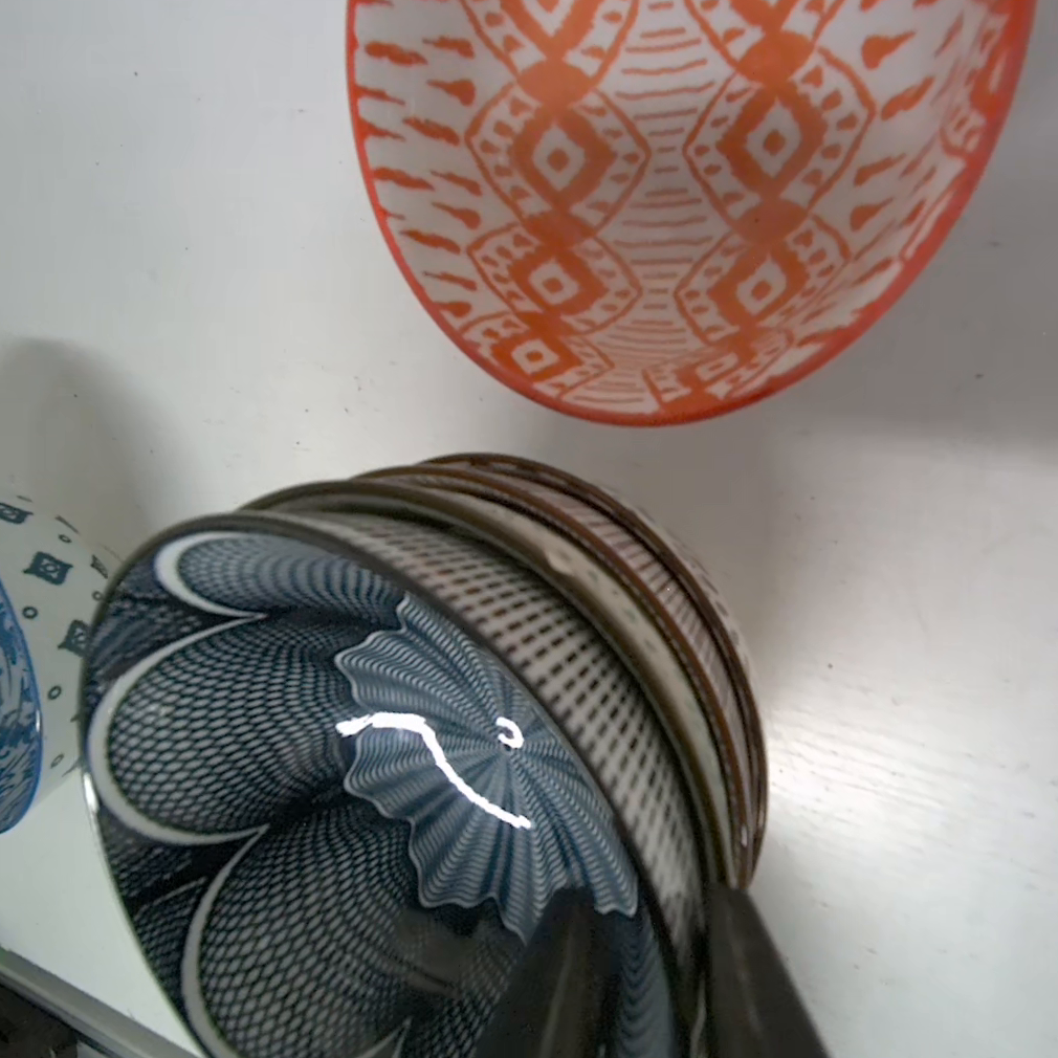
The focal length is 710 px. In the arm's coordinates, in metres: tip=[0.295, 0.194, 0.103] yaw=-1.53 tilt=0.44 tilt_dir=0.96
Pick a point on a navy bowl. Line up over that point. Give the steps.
Navy bowl: pixel (274, 794)
Where the gripper would land: (634, 928)
Offset right in the image ≈ -0.083 m
Offset up in the image ≈ -0.009 m, ignoring height (the point only appears above the landing spot because of the viewpoint)
Image right, in the arm's axes = (cos(yaw), sin(yaw)) = (cos(-1.53), sin(-1.53)) = (0.041, -0.999)
Image up, in the arm's axes = (-sin(yaw), cos(yaw)) = (0.999, 0.041)
Move = offset right * image right + offset up * image up = -0.083 * (0.041, -0.999) + (-0.009) * (0.999, 0.041) = (-0.012, 0.083) m
Goal = tip + move = (0.295, 0.194) + (-0.012, 0.083) = (0.283, 0.277) m
Length of the move = sqrt((-0.012)^2 + 0.083^2) = 0.084 m
Lined up before the move (within 0.02 m)? 0.084 >= 0.02, so no
